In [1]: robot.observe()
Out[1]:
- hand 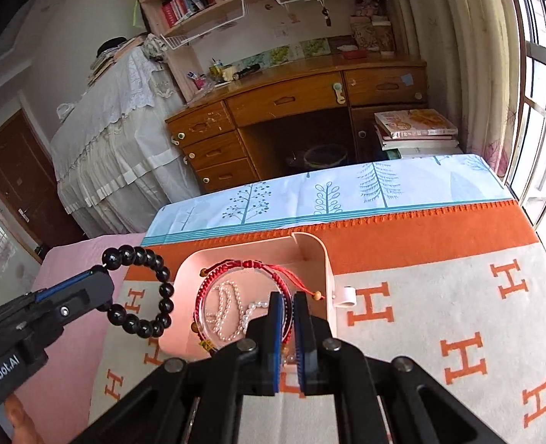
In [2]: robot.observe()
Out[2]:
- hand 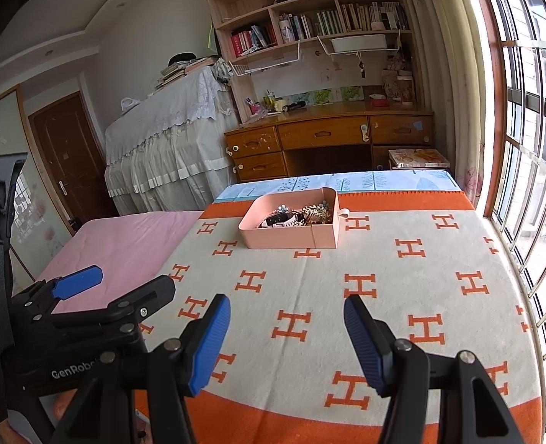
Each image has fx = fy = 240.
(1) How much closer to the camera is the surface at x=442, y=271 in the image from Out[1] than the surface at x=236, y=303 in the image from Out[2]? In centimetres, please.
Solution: 14.3
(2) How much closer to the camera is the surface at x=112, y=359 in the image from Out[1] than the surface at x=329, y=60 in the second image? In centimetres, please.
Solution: 104.3
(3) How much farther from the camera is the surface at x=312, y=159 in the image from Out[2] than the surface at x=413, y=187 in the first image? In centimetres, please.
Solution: 129.9
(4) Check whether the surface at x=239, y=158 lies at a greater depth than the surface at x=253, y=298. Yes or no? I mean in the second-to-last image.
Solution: Yes
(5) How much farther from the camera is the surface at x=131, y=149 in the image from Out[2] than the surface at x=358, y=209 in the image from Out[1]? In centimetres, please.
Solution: 138.1
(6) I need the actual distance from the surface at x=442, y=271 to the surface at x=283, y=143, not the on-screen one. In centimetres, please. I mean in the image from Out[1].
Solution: 126.1
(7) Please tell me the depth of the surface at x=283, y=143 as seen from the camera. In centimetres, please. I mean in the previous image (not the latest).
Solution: 133.7
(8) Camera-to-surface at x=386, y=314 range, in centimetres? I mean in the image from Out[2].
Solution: 25.0
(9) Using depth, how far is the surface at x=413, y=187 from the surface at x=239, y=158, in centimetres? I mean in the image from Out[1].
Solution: 93.7
